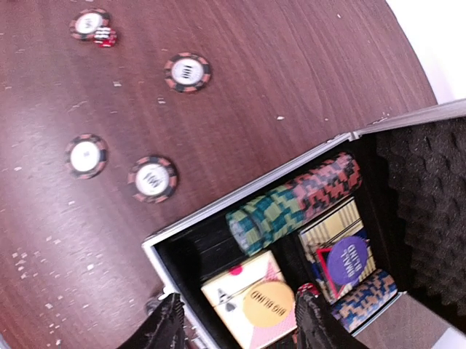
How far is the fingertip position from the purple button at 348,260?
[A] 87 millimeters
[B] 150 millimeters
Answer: [B]
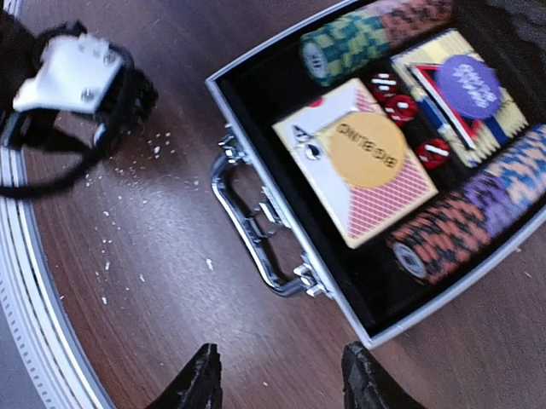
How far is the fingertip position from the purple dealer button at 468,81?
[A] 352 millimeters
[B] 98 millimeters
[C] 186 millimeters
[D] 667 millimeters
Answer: [C]
